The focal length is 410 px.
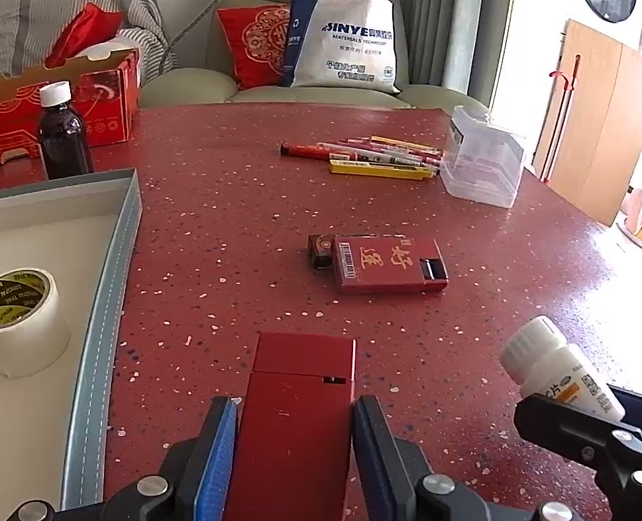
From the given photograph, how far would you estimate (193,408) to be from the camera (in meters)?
0.16

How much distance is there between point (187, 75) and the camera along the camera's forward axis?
0.99m

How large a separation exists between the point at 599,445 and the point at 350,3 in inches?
46.61

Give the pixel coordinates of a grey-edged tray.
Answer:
[99,318]

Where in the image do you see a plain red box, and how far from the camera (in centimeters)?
[296,430], 11.0 centimeters

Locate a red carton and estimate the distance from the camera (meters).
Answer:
[25, 118], 0.350 meters

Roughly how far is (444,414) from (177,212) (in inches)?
8.93

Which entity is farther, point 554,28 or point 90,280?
point 554,28

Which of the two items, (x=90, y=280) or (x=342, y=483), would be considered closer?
(x=342, y=483)

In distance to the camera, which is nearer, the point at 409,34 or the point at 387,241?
the point at 387,241

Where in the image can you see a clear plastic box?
(482, 161)

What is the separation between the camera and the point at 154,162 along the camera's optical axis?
0.37m

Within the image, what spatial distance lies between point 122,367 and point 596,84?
2.13m

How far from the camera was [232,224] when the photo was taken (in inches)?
11.03

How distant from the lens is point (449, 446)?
154 millimetres

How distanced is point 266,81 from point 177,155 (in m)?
0.94

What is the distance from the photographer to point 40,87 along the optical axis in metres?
0.34

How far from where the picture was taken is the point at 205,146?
41.0 centimetres

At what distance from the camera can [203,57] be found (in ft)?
4.83

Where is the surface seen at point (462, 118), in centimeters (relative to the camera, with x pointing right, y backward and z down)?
(13.0, -34.5, -13.3)

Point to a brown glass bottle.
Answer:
[63, 133]

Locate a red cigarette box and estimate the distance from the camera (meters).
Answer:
[389, 263], 0.234 meters

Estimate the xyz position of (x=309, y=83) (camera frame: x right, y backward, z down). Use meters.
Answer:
(-0.027, -1.082, -0.507)
